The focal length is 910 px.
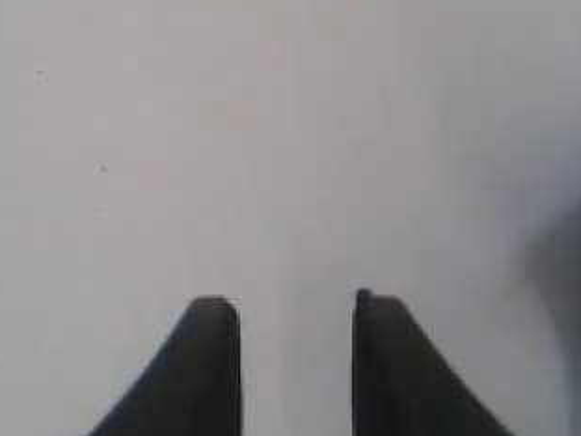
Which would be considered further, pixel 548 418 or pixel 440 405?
pixel 548 418

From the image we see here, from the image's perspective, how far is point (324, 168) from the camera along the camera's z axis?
184mm

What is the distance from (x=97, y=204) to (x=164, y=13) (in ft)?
0.137

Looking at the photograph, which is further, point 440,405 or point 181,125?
point 181,125

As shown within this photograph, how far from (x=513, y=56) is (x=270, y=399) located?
86 mm

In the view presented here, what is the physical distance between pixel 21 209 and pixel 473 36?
3.89 inches

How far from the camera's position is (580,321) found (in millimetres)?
183

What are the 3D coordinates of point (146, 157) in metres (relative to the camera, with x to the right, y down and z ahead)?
(-0.029, -0.012, 0.181)

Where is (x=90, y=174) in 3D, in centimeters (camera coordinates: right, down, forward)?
(-3.9, -0.9, 17.9)

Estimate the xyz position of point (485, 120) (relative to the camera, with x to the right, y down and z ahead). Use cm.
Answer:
(4.0, -2.0, 18.9)

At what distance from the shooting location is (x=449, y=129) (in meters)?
0.188

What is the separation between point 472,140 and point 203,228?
0.058 meters

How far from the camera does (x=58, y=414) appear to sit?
0.172 metres

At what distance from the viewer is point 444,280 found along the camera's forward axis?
183mm

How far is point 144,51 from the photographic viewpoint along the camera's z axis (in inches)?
7.27

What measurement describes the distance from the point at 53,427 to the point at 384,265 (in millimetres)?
68

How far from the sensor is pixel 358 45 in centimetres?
18.9

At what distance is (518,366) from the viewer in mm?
181

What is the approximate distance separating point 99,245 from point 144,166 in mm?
17

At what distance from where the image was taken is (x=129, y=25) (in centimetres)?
18.5

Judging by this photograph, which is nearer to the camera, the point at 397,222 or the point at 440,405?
the point at 440,405
